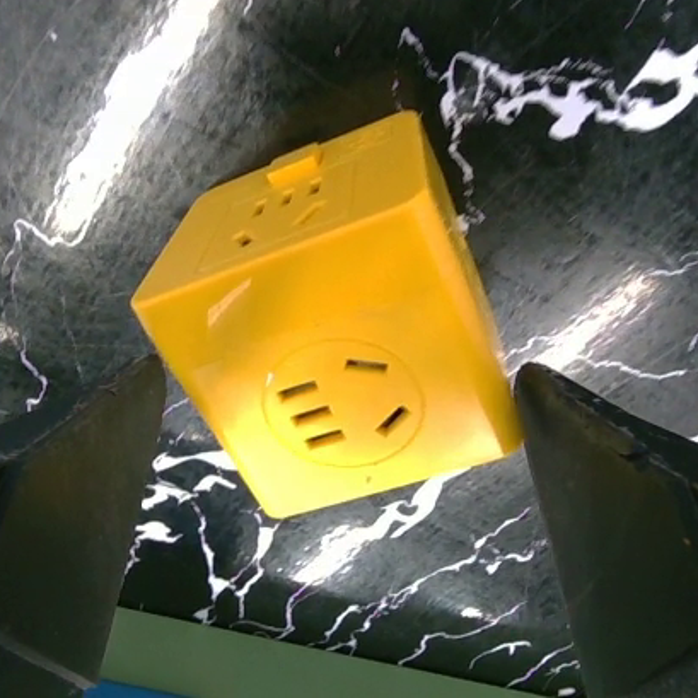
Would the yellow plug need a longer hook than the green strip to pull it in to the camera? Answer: no
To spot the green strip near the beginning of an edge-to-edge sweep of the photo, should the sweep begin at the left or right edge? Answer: left
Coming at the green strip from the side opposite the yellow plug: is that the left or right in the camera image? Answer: left
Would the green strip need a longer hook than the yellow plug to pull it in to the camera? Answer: yes
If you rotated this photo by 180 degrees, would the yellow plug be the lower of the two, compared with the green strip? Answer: yes
